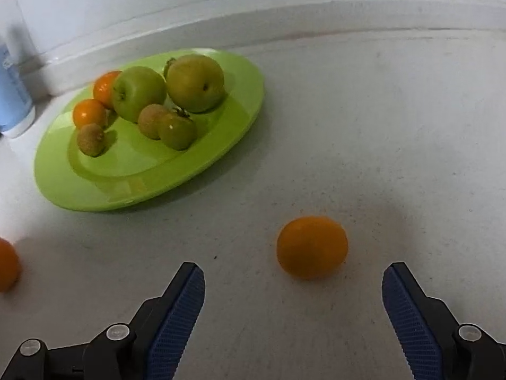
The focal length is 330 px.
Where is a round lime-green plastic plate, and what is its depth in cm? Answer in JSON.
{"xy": [136, 169], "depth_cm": 22.8}
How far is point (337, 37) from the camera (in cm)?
36.8
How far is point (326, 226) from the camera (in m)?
0.158
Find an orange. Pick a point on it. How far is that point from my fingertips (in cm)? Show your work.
Where the fingertips would meet: pixel (295, 268), depth ≈ 12.9 cm
Orange: pixel (310, 243), depth ≈ 15.3 cm
Forward = object depth − fingertip depth = 15.3 − 12.9 = 2.4 cm
Right of the fingertips ≈ 0.7 cm
Down from the fingertips ≈ -0.6 cm
Total distance = √(forward² + right² + down²) = √(2.4² + 0.7² + (-0.6)²) = 2.6 cm
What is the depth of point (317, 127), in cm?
25.3
